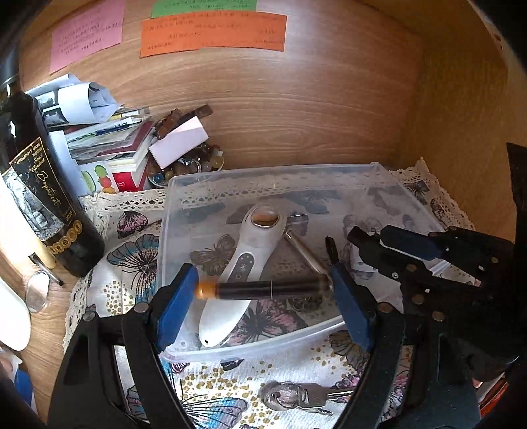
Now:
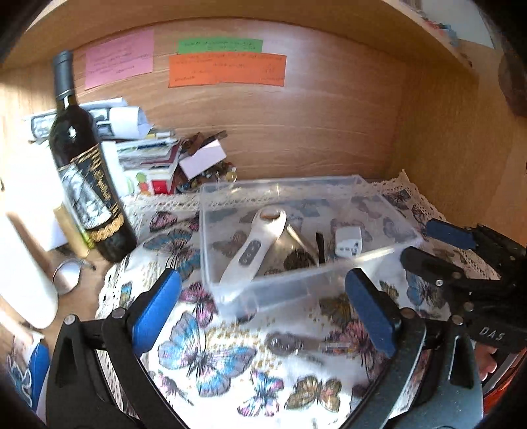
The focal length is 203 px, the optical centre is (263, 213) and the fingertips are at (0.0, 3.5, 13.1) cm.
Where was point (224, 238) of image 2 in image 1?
[206, 245]
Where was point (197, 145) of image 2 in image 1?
[171, 124]
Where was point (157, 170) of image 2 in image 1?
[119, 161]
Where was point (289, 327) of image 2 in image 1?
[290, 374]
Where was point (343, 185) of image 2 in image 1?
[356, 174]
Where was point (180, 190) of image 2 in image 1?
[153, 183]
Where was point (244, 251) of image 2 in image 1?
[230, 270]
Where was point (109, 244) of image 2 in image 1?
[70, 256]
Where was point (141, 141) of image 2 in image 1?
[101, 124]
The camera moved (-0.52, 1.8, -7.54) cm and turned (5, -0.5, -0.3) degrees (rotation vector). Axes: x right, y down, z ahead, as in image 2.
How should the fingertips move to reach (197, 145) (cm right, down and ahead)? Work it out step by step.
Same point in image 1: (171, 124)
Lens distortion: too large to triangulate
Depth by eye ≈ 29.0 cm
Right of the camera ≈ -10.3 cm
Down from the camera ≈ -10.5 cm
Offset = (right, down, depth) − fingertips = (-10.3, -10.5, 29.0) − (0.0, 3.5, 13.1) = (-10.3, -14.0, 15.9) cm
Would closing now pinch that exact spot? no
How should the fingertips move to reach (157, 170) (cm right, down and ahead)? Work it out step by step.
Same point in image 1: (119, 161)
Lens distortion: too large to triangulate
Depth by eye ≈ 25.7 cm
Right of the camera ≈ -15.2 cm
Down from the camera ≈ -6.1 cm
Offset = (right, down, depth) − fingertips = (-15.2, -6.1, 25.7) − (0.0, 3.5, 13.1) = (-15.2, -9.6, 12.6) cm
Would closing now pinch that exact spot? no
